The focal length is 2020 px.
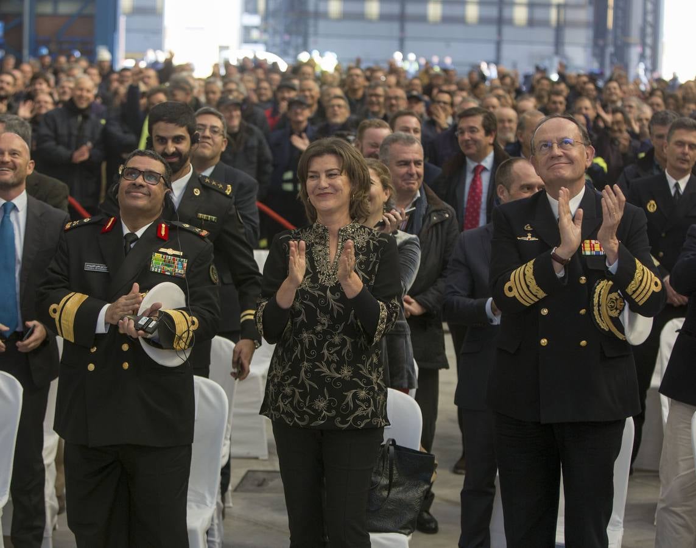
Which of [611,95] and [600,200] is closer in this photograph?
[600,200]

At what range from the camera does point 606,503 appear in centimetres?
695

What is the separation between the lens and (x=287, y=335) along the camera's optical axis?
717 cm

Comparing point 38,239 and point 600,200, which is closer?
point 600,200

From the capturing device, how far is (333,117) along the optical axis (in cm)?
1853

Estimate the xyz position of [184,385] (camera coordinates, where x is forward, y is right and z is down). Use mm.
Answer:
(7486, -604, 414)

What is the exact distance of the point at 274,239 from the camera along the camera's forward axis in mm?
7544

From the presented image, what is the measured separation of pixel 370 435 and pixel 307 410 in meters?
0.28

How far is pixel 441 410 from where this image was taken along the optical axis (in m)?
14.4

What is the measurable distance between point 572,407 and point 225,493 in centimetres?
406

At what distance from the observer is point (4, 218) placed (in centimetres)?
887

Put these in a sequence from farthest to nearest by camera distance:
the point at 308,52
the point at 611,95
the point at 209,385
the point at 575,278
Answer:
the point at 308,52, the point at 611,95, the point at 209,385, the point at 575,278

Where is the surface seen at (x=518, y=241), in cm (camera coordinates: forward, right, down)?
(715, 60, -12)

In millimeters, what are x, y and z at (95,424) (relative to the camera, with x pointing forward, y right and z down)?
(7188, -896, 533)

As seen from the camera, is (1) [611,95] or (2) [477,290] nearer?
(2) [477,290]

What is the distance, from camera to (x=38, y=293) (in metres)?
7.55

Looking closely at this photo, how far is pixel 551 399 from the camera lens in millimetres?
6876

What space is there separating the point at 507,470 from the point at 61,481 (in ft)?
13.3

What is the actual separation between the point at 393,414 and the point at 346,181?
51.4 inches

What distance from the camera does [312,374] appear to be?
705cm

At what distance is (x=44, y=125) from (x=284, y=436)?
12269 mm

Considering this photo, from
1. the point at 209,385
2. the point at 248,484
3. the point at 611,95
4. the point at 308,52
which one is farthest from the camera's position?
the point at 308,52

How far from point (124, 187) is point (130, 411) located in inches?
33.9
